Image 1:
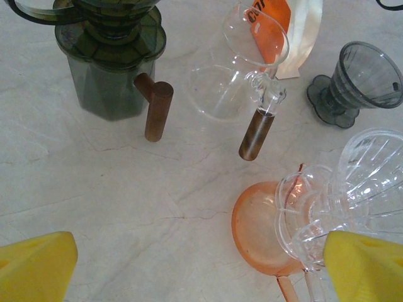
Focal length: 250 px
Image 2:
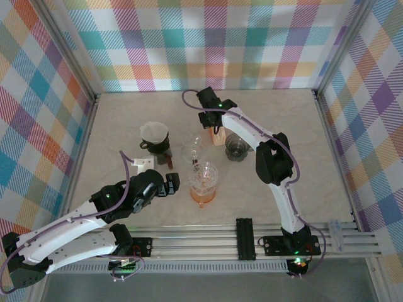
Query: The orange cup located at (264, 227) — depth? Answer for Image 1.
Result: around 29cm
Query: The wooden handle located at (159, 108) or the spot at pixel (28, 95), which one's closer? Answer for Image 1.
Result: the wooden handle located at (159, 108)
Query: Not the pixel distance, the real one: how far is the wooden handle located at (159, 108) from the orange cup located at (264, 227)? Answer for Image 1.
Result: around 19cm
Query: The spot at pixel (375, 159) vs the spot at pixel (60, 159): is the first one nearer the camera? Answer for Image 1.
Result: yes
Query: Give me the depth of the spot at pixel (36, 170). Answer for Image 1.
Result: around 25cm
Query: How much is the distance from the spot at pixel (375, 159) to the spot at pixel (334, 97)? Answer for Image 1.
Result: around 20cm
